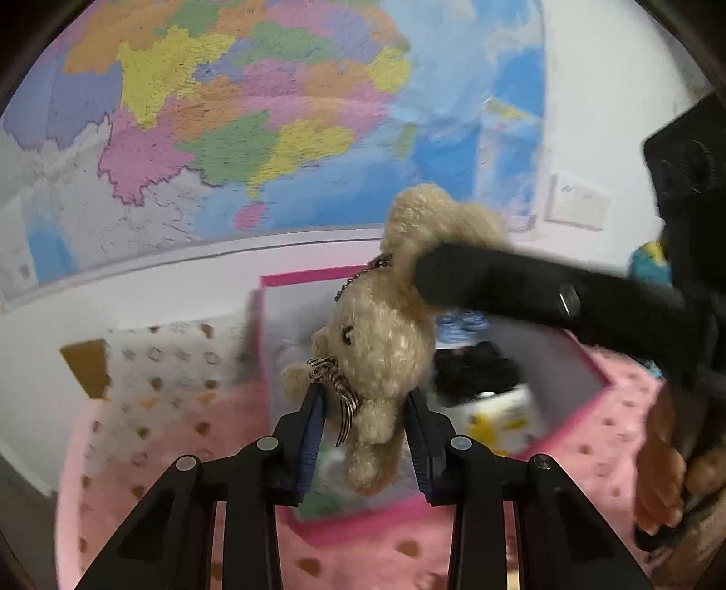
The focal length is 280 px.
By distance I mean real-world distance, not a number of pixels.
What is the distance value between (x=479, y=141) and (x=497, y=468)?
0.360 meters

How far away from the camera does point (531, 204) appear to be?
35.8 centimetres

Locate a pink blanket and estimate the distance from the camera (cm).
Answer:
(150, 454), 20.2 cm

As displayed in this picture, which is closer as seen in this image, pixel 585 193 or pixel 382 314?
pixel 382 314

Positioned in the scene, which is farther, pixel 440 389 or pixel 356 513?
pixel 440 389

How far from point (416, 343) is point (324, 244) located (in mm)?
244

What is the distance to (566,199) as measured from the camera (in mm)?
369

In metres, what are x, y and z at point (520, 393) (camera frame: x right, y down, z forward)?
(0.174, 0.082, 0.268)

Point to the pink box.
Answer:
(363, 527)

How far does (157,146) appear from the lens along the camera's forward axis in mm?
182

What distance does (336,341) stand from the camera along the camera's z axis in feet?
0.339

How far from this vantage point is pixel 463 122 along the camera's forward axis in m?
0.261

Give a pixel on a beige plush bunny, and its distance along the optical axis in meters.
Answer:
(381,345), 0.092 meters

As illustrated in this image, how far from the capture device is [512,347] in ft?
1.053

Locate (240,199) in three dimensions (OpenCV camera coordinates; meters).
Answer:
(-0.127, -0.124, 0.249)

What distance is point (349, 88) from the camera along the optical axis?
0.693 ft

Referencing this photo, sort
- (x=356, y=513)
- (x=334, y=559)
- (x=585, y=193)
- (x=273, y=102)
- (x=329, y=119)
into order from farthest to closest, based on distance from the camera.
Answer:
(x=585, y=193)
(x=329, y=119)
(x=273, y=102)
(x=334, y=559)
(x=356, y=513)

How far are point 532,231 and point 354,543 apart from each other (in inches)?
19.21

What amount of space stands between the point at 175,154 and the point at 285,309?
214 mm

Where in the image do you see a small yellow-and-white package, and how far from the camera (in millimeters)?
[503,417], 244 millimeters

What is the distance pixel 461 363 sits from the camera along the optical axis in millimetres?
290
